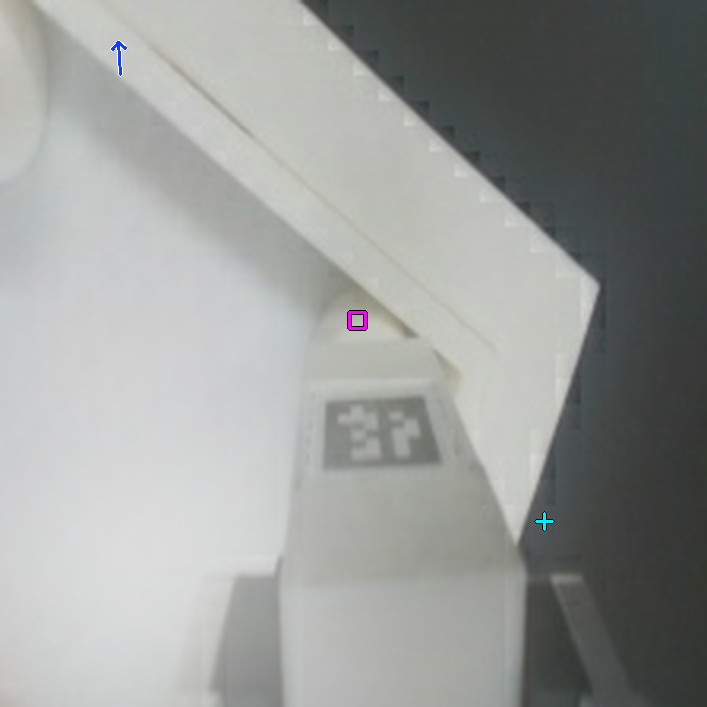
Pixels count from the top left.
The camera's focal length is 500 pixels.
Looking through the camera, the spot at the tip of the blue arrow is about 11.5 cm away.
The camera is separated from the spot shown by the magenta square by 13.2 cm.
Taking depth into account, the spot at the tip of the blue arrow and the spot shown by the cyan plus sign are 14.8 cm apart.
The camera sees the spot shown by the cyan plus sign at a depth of 16.8 cm.
